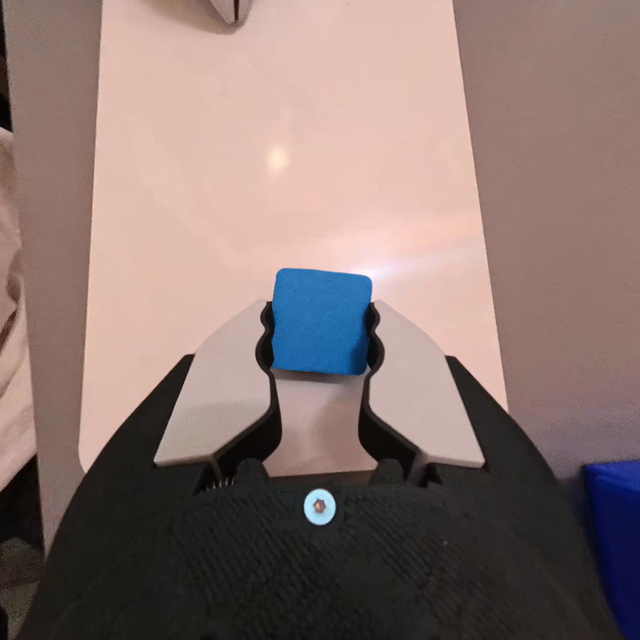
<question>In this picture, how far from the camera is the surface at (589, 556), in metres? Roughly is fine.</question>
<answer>0.14 m</answer>
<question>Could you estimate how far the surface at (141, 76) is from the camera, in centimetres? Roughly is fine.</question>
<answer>17 cm</answer>
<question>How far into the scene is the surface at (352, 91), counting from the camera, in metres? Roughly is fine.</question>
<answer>0.17 m</answer>
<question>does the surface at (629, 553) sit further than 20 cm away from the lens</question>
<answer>No</answer>
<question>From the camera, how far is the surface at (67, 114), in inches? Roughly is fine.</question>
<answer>7 in</answer>
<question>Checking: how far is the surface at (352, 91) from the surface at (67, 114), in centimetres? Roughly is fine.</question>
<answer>18 cm</answer>
